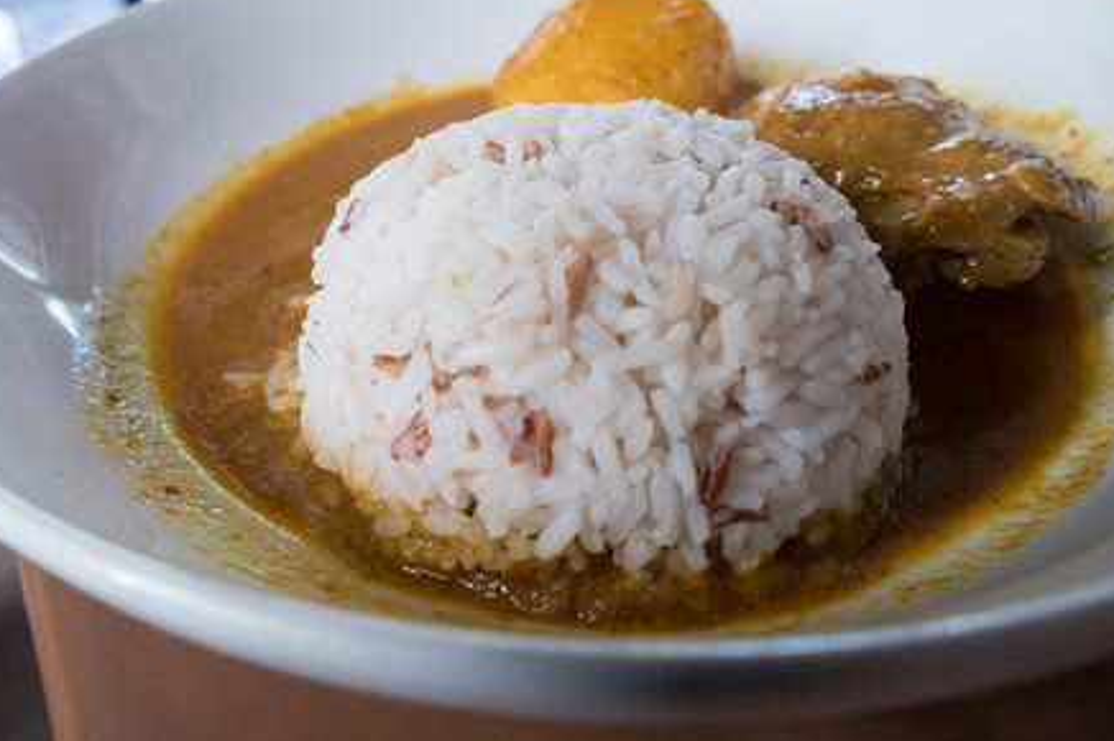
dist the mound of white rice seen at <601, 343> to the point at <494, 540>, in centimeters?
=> ~3.8cm.
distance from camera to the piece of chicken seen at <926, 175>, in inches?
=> ~10.9in.
